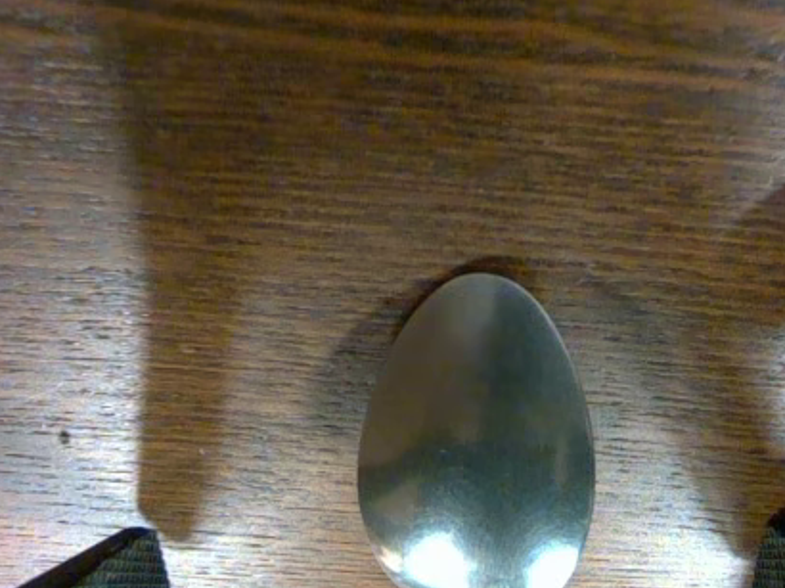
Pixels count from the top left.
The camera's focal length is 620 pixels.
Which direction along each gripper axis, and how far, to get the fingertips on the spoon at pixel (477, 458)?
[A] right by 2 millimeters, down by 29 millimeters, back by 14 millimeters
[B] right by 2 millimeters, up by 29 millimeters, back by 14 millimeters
B
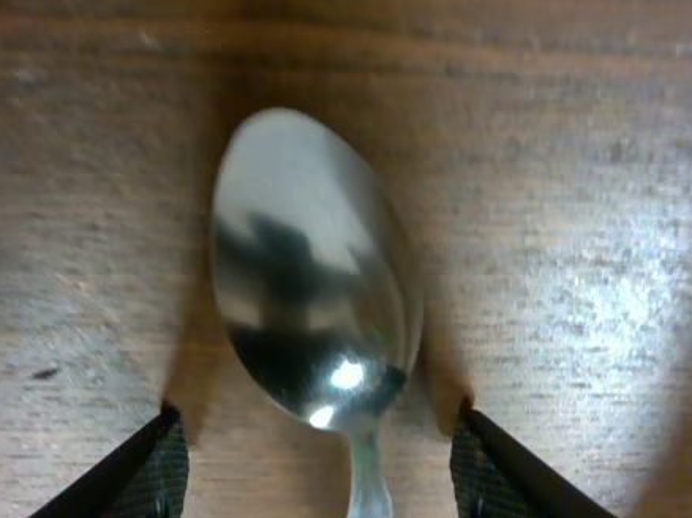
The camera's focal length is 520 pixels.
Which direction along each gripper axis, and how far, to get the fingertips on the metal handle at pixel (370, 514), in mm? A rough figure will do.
Right by 10 millimeters, down by 19 millimeters, back by 1 millimeter
